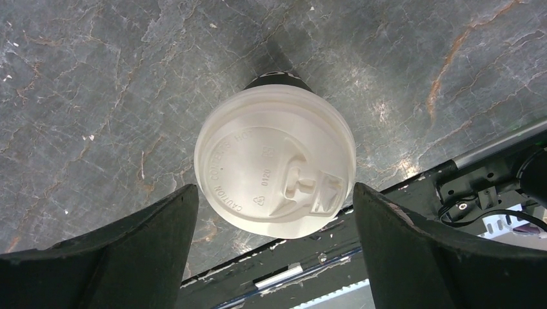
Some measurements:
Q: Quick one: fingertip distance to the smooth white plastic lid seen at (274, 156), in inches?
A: 0.8 in
